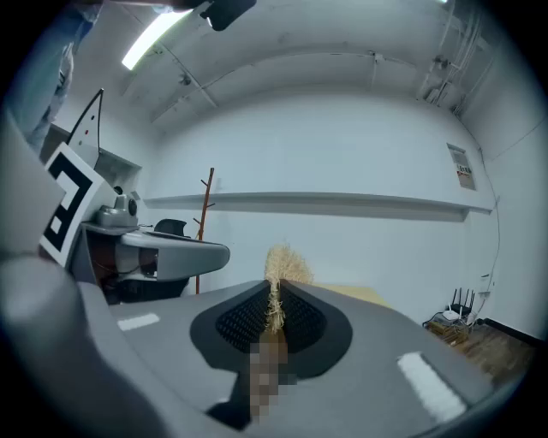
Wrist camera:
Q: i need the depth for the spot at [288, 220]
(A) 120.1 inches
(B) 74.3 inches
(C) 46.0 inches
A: (C)
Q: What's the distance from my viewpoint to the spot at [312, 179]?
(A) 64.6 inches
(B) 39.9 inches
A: (B)
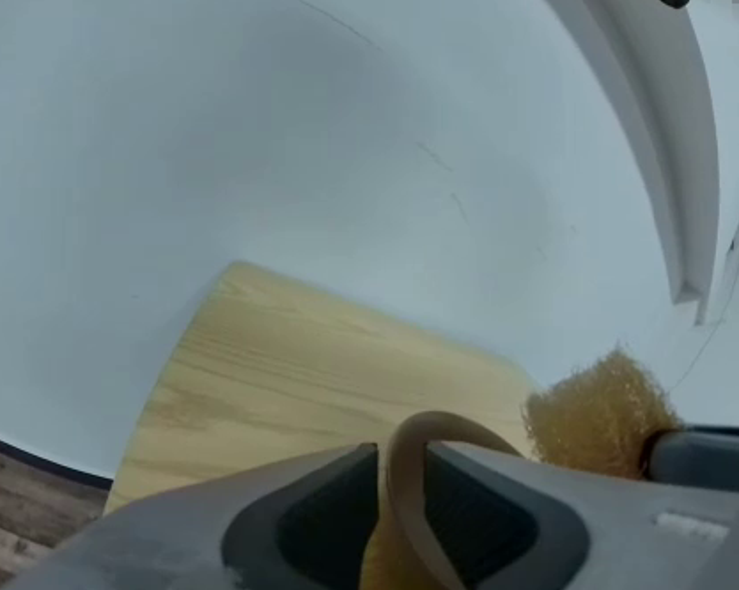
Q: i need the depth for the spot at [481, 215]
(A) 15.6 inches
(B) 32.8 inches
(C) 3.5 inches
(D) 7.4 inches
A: (A)
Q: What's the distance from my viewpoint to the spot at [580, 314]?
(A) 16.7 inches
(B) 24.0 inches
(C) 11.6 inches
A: (B)
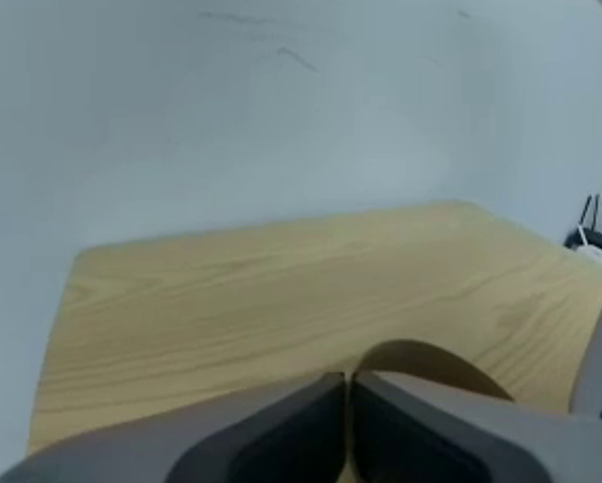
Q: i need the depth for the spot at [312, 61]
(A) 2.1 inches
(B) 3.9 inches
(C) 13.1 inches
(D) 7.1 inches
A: (C)
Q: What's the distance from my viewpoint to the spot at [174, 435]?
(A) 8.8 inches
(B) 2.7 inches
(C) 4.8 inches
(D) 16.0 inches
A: (B)
